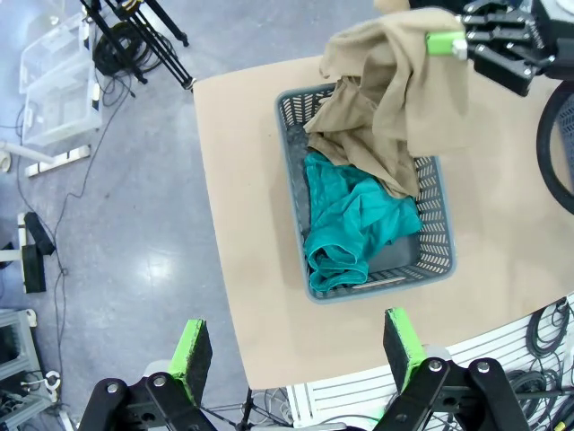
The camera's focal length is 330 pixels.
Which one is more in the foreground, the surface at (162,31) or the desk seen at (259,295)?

Looks like the desk seen at (259,295).

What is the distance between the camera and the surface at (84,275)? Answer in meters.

Approximately 1.459 m.

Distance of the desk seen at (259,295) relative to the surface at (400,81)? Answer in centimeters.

41.3 cm

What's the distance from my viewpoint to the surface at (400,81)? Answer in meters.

0.277 m from the camera.

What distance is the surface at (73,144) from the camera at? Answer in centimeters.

I'd say 149.9 cm.

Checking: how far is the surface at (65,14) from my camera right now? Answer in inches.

The depth is 61.0 in.

